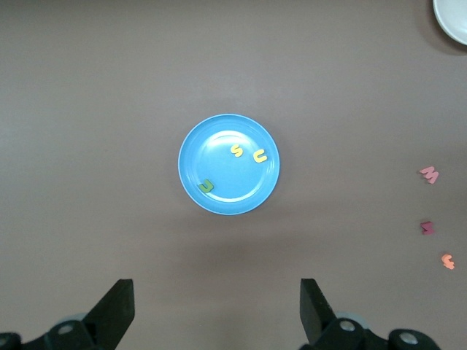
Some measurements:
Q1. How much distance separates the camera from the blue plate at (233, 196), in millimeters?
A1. 575mm

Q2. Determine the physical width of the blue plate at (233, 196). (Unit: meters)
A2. 0.199m

